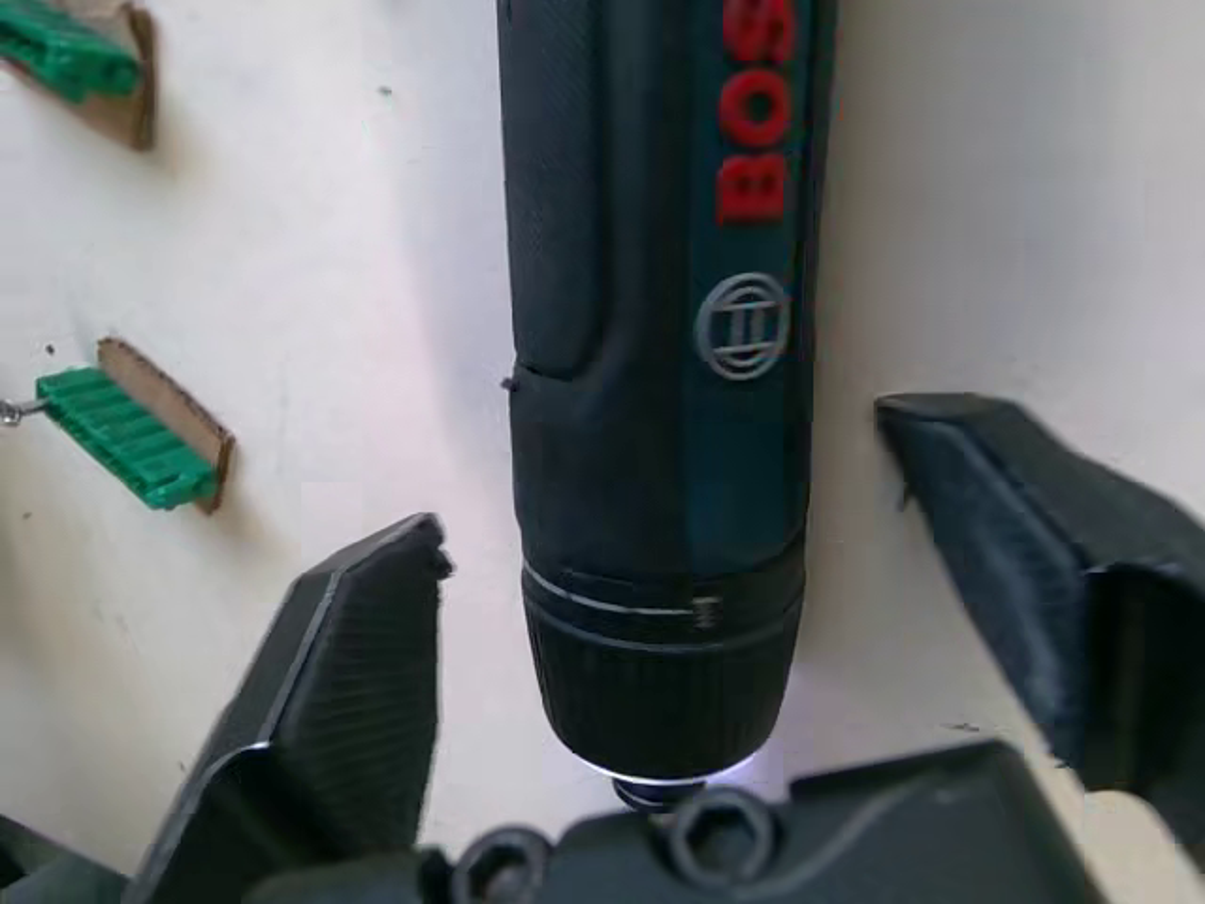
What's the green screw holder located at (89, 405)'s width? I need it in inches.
Around 0.7 inches, I'd say.
